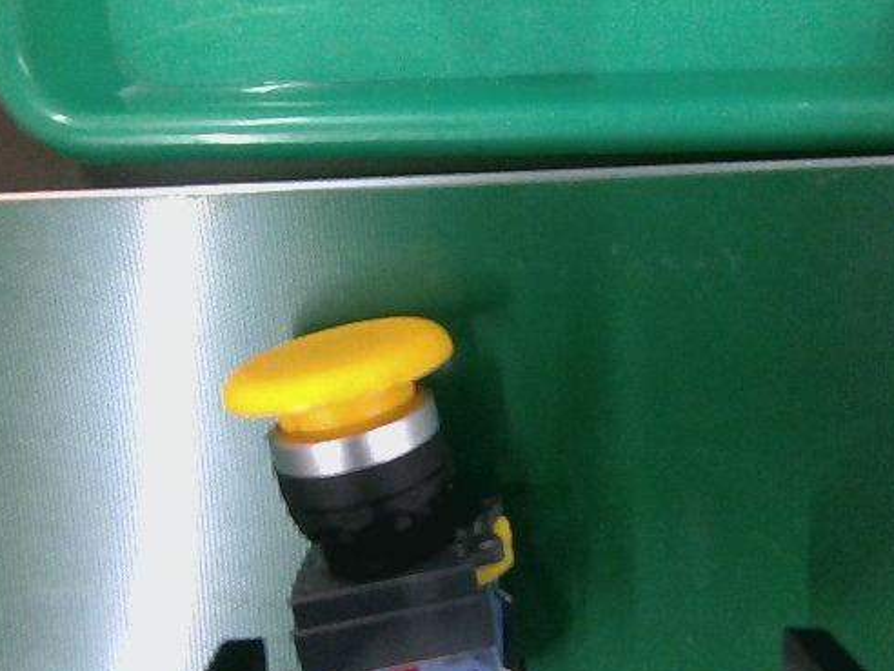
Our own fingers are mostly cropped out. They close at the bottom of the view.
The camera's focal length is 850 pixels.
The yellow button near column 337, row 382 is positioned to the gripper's left.
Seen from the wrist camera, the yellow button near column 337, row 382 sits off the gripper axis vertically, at 5.5 centimeters up.
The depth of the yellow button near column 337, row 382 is 12.9 centimeters.
